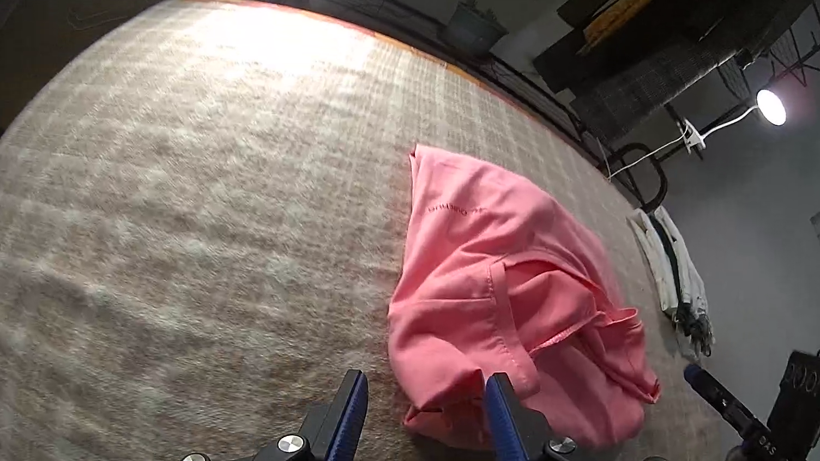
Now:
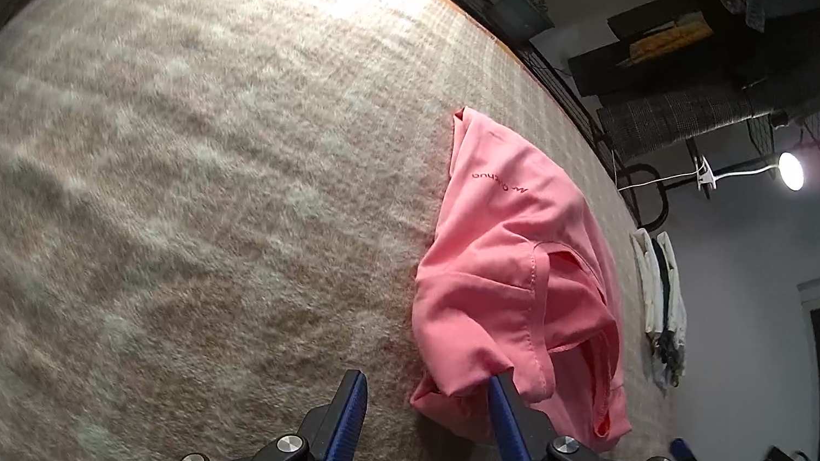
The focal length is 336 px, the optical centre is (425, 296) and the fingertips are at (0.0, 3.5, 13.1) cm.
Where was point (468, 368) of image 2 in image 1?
[434, 381]
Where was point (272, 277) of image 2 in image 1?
[266, 337]
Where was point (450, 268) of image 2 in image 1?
[414, 298]
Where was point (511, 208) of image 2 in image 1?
[471, 230]
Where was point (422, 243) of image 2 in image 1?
[395, 281]
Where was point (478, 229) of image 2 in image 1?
[440, 258]
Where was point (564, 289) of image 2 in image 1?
[528, 290]
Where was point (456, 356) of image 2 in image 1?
[423, 373]
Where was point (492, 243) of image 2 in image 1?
[452, 267]
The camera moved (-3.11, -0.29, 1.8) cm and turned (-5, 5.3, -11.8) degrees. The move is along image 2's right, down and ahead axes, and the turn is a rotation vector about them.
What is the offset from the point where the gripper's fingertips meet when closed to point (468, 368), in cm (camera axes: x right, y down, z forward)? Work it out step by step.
In image 1: (434, 381)
Lens distortion: small
With the camera's turn undone = (434, 381) rotated by (5, -5.3, 11.8) degrees = (389, 348)
Shift in x = 389 - 468 = -79 px
Pixels from centre = 389 - 425 = -36 px
Depth = (focal length × move right - pixels from centre × move ahead) / shift = (336 × (-3.11) - (-36) × 1.8) / (-79) = (-1044.96 - (-64.8)) / (-79) = -980.16 / (-79) = 12.4 cm
Right of the camera = (x - centre x) × depth / focal length = (468 - 425) × 12.4 / 336 = 1.6 cm
Down from the camera = (y - centre y) × depth / focal length = (368 - 296) × 12.4 / 336 = 2.7 cm
Offset = (right, down, depth) - fingertips = (1.6, 2.7, 12.4) - (0.0, 3.5, 13.1) = (1.6, -0.8, -0.7) cm
If I closed now, would that point be between the fingertips? yes
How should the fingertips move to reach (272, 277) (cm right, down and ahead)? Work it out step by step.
In image 1: (266, 337)
Lens distortion: too large to triangulate
Estimated depth ≈ 12.6 cm
Right of the camera ≈ -6.2 cm
Down from the camera ≈ -0.8 cm
Offset = (right, down, depth) - fingertips = (-6.2, -0.8, 12.6) - (0.0, 3.5, 13.1) = (-6.2, -4.3, -0.5) cm
If I closed now, would that point be between the fingertips? no
